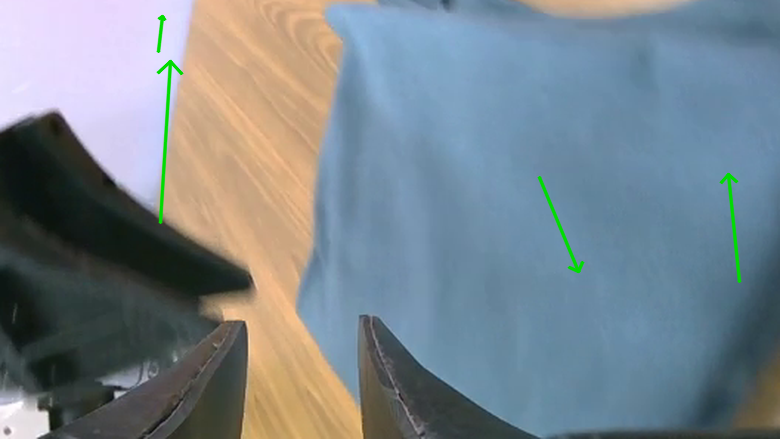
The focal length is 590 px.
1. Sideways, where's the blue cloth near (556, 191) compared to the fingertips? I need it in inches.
right: 3.9
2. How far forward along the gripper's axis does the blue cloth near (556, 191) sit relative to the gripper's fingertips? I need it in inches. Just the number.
3.4
